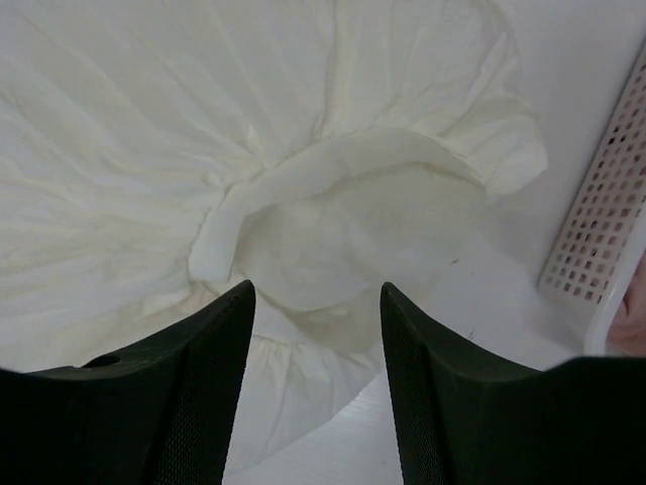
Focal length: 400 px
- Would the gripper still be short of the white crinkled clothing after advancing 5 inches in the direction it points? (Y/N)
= Y
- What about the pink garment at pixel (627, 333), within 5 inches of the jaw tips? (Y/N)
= N
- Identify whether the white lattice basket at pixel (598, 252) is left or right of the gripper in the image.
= right
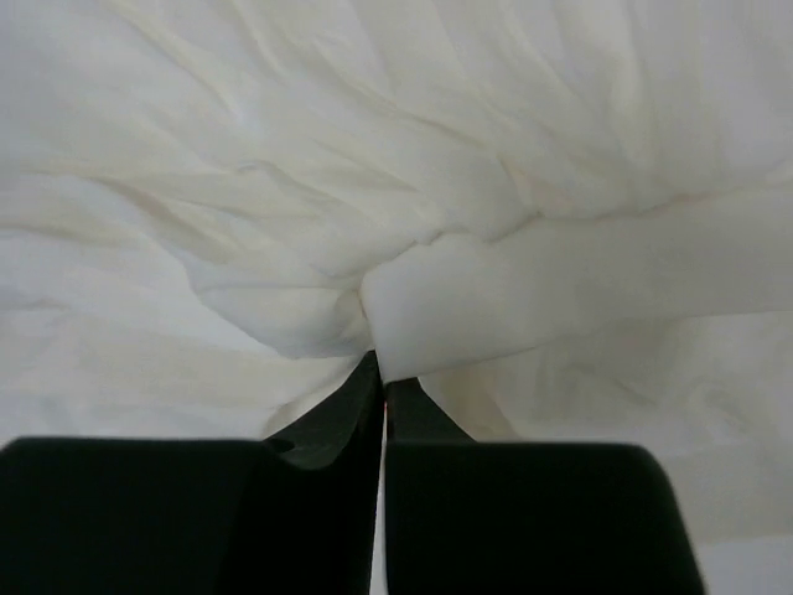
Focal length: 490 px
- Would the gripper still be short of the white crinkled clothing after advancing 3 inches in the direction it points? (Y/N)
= N
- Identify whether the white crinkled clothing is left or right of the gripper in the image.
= right
